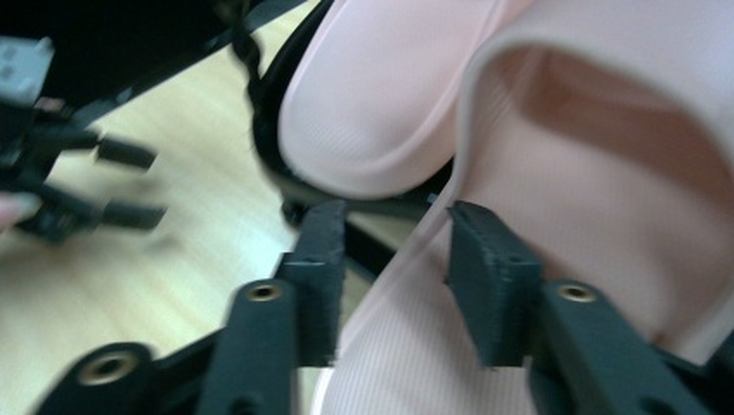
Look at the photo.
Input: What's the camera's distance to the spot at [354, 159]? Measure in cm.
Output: 15.5 cm
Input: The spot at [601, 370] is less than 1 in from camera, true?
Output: no
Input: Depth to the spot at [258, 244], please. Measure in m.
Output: 0.293 m
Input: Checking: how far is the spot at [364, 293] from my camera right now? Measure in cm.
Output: 26.4 cm
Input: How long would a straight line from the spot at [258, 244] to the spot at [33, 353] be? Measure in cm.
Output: 16.1 cm
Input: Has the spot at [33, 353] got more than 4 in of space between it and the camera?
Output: yes
